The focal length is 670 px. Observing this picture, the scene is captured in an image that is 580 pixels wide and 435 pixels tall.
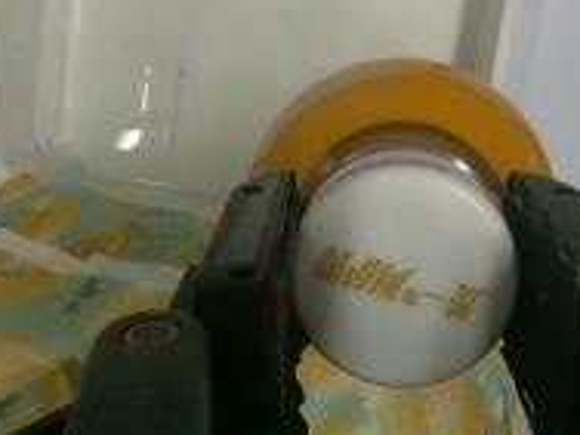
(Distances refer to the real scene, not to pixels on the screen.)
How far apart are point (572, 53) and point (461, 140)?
0.639 feet

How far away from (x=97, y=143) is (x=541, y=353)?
0.265 meters

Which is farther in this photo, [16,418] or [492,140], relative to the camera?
[16,418]

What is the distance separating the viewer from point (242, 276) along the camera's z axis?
81 millimetres

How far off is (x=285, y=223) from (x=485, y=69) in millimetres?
213

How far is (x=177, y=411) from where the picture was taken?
0.062 m

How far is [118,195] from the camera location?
0.838 feet

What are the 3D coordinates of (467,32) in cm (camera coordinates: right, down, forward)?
(7.6, -7.9, 28.1)

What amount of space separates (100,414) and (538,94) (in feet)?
0.864

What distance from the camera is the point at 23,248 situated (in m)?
0.230

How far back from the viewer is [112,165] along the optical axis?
1.036 feet

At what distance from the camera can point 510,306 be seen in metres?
0.091

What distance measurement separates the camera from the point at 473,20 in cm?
28.0

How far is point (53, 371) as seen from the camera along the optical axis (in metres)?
0.196

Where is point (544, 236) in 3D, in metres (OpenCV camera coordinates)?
(0.033, 0.002, 0.085)

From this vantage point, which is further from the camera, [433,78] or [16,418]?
[16,418]

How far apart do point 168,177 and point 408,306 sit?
0.236 m

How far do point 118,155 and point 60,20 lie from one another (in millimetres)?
65

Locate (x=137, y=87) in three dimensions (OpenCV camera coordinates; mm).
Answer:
(-68, -59, 308)

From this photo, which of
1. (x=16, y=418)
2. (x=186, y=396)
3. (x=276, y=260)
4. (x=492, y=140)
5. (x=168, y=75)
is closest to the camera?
(x=186, y=396)

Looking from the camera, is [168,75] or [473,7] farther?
[168,75]

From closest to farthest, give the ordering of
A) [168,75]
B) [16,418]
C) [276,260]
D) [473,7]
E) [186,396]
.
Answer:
1. [186,396]
2. [276,260]
3. [16,418]
4. [473,7]
5. [168,75]

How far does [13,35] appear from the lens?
11.37 inches
